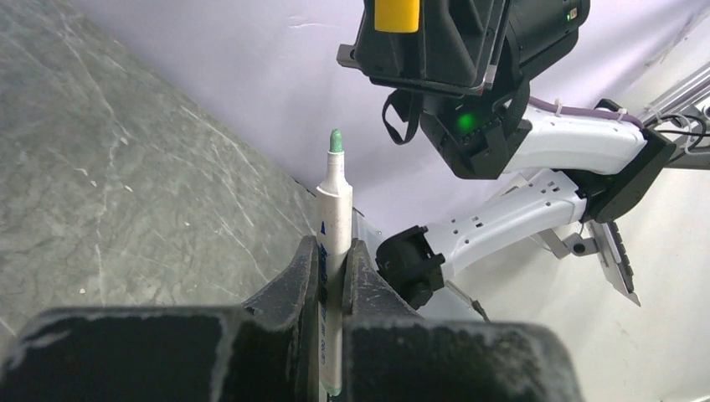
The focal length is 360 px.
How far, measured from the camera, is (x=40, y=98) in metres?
0.362

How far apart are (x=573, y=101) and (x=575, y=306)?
2.556 feet

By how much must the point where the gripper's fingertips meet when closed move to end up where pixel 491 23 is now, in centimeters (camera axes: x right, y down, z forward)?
(6.8, -9.8, 1.2)

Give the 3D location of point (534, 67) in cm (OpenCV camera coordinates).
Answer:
(13.5, -10.1, 26.8)

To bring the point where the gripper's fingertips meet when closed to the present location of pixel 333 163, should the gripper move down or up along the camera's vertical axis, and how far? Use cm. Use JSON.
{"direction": "up", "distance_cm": 3.0}

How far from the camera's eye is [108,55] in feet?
1.620

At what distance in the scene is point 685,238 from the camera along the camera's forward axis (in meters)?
1.039

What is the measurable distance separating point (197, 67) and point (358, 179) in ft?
1.162

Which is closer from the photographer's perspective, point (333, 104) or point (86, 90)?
point (86, 90)

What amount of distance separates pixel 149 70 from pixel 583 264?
1.218 metres

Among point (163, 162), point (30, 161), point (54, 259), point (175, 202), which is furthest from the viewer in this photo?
point (163, 162)

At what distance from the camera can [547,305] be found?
1173 mm

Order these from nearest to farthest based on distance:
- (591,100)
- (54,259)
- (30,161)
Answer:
(54,259), (30,161), (591,100)

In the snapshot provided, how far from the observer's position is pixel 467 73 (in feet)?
0.496

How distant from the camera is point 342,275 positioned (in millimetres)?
101

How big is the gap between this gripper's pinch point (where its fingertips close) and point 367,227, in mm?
621

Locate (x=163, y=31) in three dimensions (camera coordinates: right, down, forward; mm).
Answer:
(-310, -279, 582)

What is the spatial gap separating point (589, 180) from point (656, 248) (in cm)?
89.1

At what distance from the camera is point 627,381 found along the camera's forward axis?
1.390 meters

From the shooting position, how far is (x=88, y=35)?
49.0 cm

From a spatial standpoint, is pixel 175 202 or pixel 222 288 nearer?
pixel 222 288

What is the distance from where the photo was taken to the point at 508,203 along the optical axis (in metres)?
0.455

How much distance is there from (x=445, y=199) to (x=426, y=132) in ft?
1.491

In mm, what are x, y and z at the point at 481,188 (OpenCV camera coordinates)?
(269, -30, 760)

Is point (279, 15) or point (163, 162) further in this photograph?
point (279, 15)

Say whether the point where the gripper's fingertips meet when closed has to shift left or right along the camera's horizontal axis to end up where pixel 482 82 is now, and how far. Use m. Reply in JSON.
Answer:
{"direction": "right", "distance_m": 0.064}

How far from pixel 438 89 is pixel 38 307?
295 mm
